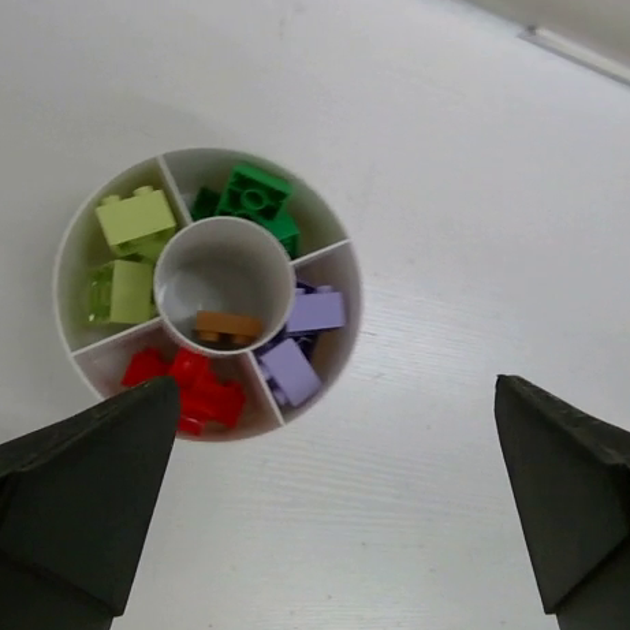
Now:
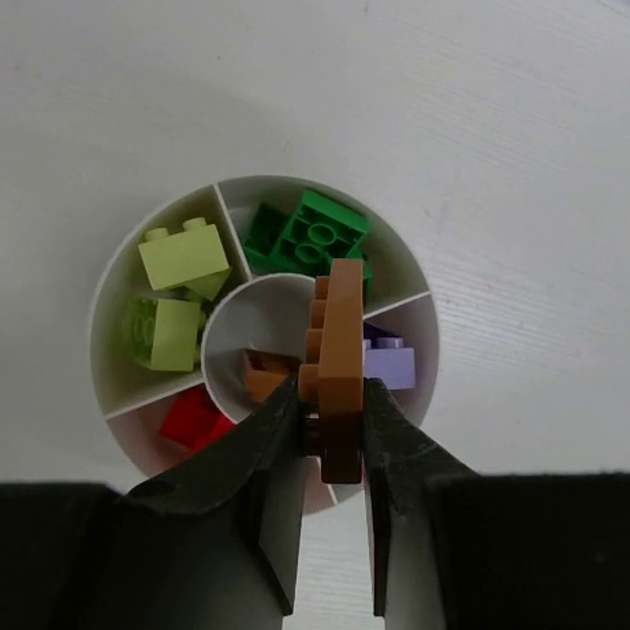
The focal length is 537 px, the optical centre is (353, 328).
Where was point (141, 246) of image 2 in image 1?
[97, 209]
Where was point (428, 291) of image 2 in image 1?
[348, 241]
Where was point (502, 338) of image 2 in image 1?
[426, 305]
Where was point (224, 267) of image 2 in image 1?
[171, 224]
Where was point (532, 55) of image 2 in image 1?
[427, 67]
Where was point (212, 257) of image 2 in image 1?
[160, 216]
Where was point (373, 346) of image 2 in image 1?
[306, 293]
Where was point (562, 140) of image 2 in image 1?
[460, 135]
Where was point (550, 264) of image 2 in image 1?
[461, 239]
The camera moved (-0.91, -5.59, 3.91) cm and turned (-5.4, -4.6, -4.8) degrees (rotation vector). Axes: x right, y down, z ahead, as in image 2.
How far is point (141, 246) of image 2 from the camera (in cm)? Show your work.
Same point in image 1: (97, 209)
Lens distortion: small
Corrected for the turn = (97, 209) rotated by (5.4, 4.6, 4.8) degrees = (155, 140)
Parallax in y = 140 - 246 = -106 px
Pixels from centre = 140 - 328 = -188 px
Depth = (focal length · move down - pixels from centre · move ahead) / parallax = (537 · (-5.59) - (-188) · 3.91) / (-106) = (-3001.83 - (-735.08)) / (-106) = -2266.75 / (-106) = 21.4 cm
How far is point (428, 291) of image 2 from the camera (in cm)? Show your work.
Same point in image 1: (348, 241)
Lens distortion: small
Corrected for the turn = (348, 241) rotated by (5.4, 4.6, 4.8) degrees = (401, 189)
Parallax in y = 189 - 291 = -102 px
Pixels from centre = 189 - 328 = -139 px
Depth = (focal length · move down - pixels from centre · move ahead) / parallax = (537 · (-5.59) - (-139) · 3.91) / (-102) = (-3001.83 - (-543.49)) / (-102) = -2458.34 / (-102) = 24.1 cm
